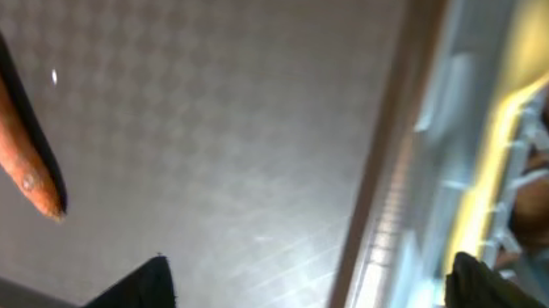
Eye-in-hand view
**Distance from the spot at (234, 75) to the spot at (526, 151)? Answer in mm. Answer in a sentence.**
The distance is about 154 millimeters.

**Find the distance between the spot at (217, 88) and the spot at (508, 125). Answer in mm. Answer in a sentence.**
It's about 151 millimeters.

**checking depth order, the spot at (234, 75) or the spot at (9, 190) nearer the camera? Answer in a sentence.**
The spot at (234, 75) is closer to the camera.

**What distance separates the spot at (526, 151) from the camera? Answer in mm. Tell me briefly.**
193 millimeters from the camera.

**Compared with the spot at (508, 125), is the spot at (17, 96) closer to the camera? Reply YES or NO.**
NO

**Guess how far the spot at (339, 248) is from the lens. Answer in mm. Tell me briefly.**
Depth: 244 millimeters.

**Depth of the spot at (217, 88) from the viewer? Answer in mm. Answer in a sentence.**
It's 244 millimeters away.

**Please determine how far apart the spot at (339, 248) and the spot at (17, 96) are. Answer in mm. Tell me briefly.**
About 226 millimeters apart.

